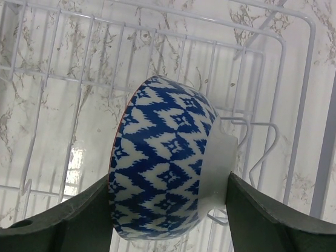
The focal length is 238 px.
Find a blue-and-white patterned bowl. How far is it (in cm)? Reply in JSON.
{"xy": [164, 157], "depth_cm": 11.0}
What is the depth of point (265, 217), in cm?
8.1
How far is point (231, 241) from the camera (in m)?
0.258
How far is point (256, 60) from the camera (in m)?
0.254
